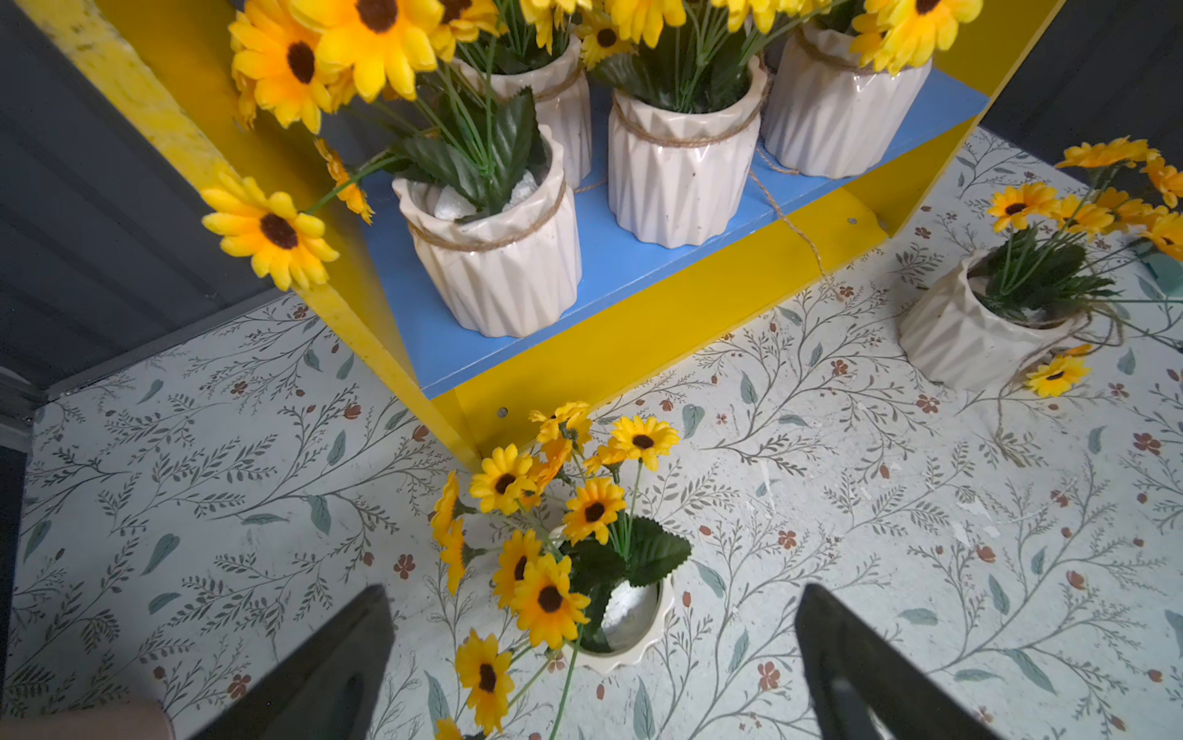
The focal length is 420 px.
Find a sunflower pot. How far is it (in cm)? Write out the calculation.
Location: (679, 158)
Edge pixels: (609, 151), (753, 153)
Apparent span = √((753 − 609)² + (153 − 151)²) = 144 px
Physical span ≈ 8.4 cm
Distance = focal length × physical span / apparent span = 420 × 8.4 / 144 = 24.5 cm
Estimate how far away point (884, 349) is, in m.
0.40
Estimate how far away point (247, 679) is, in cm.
29.6
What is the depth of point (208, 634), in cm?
31.0
